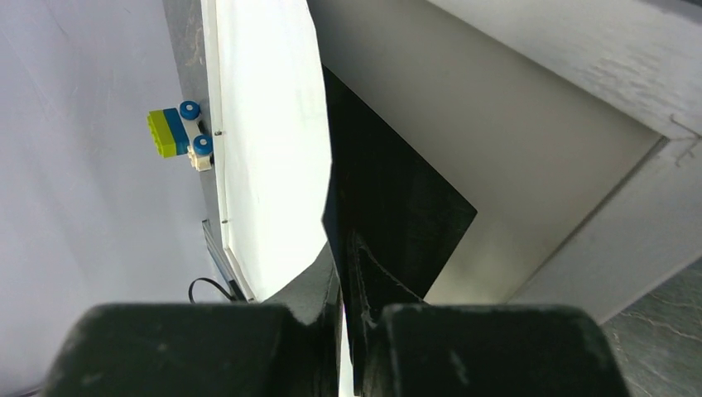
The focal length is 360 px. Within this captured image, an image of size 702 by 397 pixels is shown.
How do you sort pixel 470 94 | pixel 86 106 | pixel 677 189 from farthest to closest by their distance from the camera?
pixel 86 106 → pixel 470 94 → pixel 677 189

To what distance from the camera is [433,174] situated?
136 millimetres

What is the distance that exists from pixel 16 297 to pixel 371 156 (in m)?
0.85

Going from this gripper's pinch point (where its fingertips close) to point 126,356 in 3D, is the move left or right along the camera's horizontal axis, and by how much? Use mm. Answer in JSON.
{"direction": "left", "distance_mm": 18}

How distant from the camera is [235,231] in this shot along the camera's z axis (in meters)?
0.47

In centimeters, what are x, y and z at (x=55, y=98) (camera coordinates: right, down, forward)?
(-48.8, -17.0, 59.0)

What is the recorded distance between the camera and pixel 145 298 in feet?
2.70

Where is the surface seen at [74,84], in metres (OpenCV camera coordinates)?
(-0.461, -0.194, 0.596)

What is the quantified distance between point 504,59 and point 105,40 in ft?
2.32

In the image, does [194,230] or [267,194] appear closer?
[267,194]

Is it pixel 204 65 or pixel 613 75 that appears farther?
pixel 204 65

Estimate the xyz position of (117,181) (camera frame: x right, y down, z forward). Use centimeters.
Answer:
(-45.2, -3.6, 69.2)

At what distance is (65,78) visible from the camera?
23.10 inches

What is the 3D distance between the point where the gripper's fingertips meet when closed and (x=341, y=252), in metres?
0.03

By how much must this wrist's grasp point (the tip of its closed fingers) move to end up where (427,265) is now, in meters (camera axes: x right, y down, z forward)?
(0.035, 0.012, 0.003)

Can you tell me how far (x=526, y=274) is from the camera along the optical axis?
112 millimetres

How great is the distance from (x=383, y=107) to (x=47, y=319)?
0.90m

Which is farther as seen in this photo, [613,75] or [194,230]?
[194,230]

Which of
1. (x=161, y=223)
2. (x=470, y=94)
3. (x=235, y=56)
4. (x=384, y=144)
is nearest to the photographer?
(x=470, y=94)

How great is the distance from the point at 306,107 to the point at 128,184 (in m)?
0.64

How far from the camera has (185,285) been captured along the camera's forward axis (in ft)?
2.85

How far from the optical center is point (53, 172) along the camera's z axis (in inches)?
24.81

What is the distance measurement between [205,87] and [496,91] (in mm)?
442

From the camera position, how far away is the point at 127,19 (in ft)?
1.96

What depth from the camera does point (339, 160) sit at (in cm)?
19.2

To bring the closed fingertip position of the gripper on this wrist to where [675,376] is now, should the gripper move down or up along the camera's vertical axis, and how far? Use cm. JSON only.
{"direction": "down", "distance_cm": 3.3}

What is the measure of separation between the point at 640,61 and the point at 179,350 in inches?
3.59
